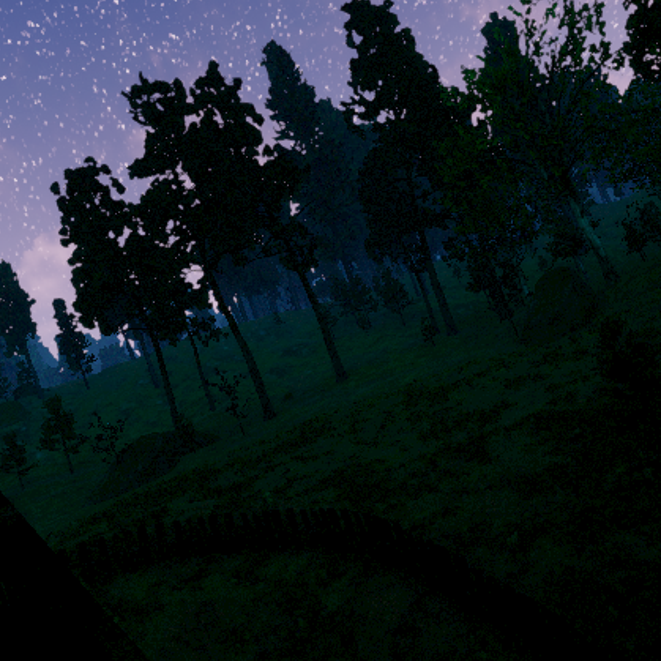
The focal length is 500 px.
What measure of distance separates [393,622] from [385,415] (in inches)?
822

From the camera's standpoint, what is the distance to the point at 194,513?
66.6 feet

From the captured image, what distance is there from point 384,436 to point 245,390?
47076mm

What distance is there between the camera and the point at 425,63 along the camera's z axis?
198ft

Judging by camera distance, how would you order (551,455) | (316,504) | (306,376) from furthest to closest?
(306,376)
(316,504)
(551,455)

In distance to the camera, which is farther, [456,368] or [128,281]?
[128,281]

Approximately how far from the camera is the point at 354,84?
2354 inches

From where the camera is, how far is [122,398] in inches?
3231

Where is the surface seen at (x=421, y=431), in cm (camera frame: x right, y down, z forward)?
(446, 486, 2404)

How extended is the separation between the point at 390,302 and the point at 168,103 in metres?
38.5

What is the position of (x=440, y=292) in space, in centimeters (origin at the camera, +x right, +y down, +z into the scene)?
(1396, -469, 6215)

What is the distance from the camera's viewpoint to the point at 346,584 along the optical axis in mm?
12848

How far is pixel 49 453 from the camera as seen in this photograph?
68882 millimetres

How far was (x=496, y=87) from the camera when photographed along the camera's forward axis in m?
36.0

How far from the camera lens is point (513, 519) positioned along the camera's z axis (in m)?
11.7

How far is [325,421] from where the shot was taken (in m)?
36.7

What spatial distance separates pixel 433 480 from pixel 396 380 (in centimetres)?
2618

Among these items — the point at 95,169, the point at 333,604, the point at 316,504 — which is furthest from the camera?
the point at 95,169

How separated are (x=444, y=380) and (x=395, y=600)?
993 inches

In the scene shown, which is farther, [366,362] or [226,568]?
[366,362]

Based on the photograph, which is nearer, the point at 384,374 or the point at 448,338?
the point at 384,374

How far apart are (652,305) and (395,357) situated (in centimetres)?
3070

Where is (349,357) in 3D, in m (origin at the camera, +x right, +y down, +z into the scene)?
(2.81, 3.72, 69.29)
